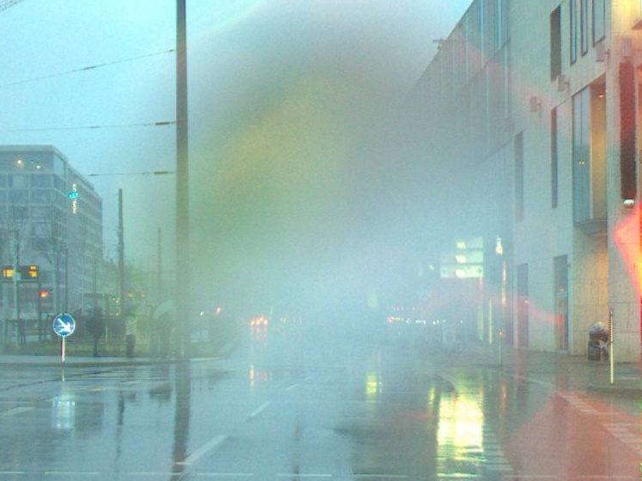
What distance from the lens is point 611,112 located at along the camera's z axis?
45.7 metres

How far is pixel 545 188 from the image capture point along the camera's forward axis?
5577cm

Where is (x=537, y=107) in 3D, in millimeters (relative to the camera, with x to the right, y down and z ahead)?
(8699, -5117, 56340)

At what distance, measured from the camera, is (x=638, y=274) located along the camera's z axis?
1770 inches

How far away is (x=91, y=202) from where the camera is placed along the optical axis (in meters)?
39.5

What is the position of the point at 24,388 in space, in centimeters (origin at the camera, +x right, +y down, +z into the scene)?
(-829, 394, 3912)

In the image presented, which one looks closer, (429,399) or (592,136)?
(592,136)

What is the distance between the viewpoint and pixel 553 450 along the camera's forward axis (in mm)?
55845

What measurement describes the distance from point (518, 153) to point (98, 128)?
2254cm

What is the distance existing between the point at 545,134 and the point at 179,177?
667 inches

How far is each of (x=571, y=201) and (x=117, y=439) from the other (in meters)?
20.3

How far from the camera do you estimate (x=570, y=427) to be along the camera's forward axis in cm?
5076

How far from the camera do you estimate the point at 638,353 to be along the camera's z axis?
44842 mm

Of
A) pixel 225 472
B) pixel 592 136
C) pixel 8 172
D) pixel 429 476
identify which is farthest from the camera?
pixel 429 476

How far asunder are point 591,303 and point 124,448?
64.0 ft

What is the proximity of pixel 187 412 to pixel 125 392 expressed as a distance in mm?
6123

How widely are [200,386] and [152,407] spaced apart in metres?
13.0

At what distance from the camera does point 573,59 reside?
169 feet

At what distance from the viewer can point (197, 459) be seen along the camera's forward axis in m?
14.2

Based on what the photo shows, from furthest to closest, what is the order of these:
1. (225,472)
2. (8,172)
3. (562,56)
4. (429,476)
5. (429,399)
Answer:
1. (429,399)
2. (429,476)
3. (562,56)
4. (8,172)
5. (225,472)

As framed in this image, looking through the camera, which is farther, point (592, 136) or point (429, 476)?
point (429, 476)

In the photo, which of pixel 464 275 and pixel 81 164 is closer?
pixel 81 164

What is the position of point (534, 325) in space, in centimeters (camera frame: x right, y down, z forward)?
(866, 331, 5637)
